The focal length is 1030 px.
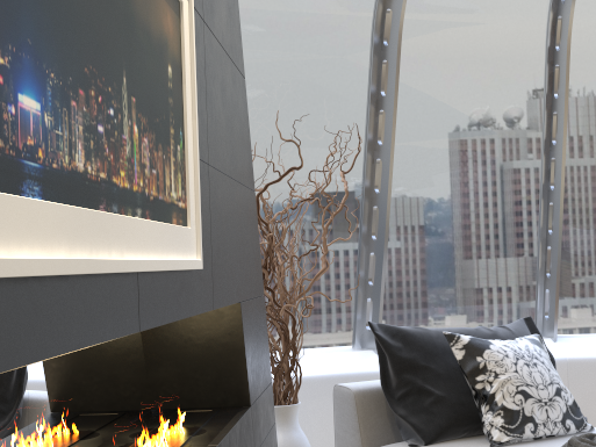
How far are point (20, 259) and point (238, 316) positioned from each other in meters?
2.38

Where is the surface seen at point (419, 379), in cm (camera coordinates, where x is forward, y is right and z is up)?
(477, 57, -73)

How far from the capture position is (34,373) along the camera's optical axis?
8.56 feet

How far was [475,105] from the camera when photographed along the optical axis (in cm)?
644

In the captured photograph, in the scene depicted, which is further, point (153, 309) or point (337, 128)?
point (337, 128)

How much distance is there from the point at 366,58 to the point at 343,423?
7.52ft

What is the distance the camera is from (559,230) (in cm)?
648

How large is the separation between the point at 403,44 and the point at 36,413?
163 inches

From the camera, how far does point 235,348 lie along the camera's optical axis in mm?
3779

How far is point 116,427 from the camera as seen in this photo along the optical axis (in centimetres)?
276

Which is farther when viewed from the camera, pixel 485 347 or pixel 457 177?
pixel 457 177

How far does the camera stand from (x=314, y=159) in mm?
6253

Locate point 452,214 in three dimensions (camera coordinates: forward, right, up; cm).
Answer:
(658, 99, 6)

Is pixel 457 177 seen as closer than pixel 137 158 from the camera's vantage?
No

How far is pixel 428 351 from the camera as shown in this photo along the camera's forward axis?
4.84 meters

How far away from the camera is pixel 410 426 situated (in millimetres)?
4700

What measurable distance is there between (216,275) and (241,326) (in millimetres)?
608

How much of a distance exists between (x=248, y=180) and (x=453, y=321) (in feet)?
10.1

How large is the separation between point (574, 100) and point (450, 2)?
106 centimetres

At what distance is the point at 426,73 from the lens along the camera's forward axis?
6.30 m

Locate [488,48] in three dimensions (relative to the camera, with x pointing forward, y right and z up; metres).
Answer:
(6.36, 1.19, 1.09)

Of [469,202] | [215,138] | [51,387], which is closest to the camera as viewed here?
[51,387]

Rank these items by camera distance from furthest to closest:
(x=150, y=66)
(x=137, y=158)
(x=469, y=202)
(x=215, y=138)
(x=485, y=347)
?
(x=469, y=202) → (x=485, y=347) → (x=215, y=138) → (x=150, y=66) → (x=137, y=158)
